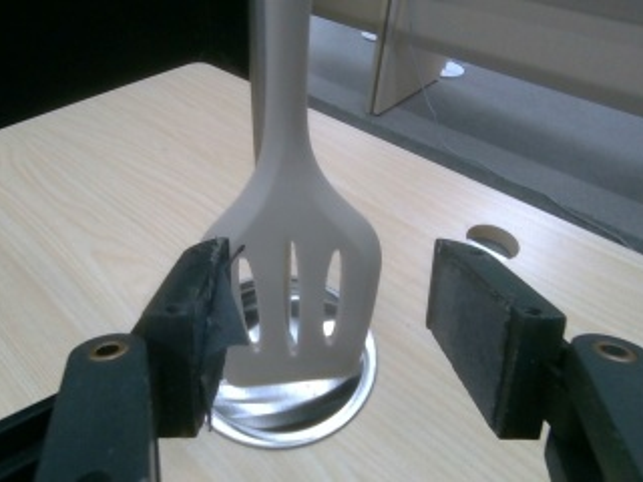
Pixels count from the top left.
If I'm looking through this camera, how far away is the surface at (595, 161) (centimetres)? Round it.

Approximately 189 cm.

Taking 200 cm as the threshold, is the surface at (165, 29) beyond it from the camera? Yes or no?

no

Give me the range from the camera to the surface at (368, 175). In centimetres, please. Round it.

Its depth is about 51 cm.

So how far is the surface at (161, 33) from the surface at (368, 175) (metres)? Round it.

About 0.76 m, straight-line.

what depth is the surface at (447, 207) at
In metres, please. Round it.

Looks like 0.47 m.

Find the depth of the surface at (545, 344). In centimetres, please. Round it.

7 cm from the camera.

